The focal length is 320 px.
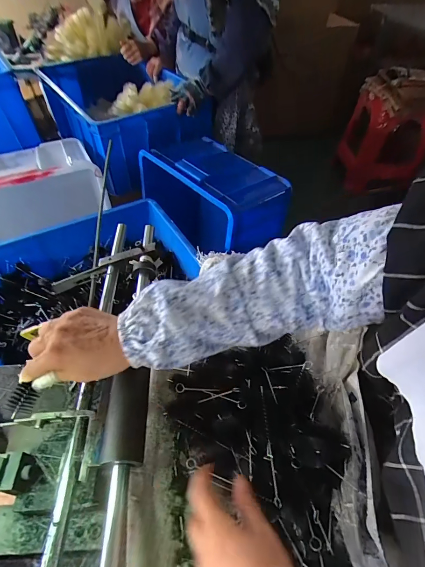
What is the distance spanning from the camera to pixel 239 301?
0.312 metres

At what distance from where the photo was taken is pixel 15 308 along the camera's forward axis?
0.746 meters

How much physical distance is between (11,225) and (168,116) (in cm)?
69.1

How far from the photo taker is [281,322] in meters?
0.326

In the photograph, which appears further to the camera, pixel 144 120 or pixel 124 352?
pixel 144 120

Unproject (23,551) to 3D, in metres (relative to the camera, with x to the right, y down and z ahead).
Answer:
(-0.195, 0.277, 0.333)

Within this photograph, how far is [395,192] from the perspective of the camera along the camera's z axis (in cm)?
174.3

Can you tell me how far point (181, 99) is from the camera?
900 millimetres

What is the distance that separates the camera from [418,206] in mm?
221

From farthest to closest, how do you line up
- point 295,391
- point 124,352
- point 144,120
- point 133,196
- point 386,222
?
point 133,196, point 144,120, point 295,391, point 124,352, point 386,222

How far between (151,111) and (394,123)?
1317 millimetres

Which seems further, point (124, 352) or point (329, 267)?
point (124, 352)

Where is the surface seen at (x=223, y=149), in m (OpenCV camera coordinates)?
(0.034, -0.410, 0.985)

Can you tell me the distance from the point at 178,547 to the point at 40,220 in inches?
46.27

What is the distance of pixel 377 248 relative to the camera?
0.248 metres

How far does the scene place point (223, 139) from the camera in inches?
44.12

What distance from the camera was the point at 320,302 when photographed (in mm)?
307

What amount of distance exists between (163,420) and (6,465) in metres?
0.171

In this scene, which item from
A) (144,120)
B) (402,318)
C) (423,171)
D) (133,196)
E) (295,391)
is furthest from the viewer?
(423,171)

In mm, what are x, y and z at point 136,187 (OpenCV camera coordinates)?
(-243, -304, 1026)

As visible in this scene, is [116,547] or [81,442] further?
[81,442]

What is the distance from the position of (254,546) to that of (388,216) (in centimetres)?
26.7

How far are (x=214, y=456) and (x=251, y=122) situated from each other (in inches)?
42.40
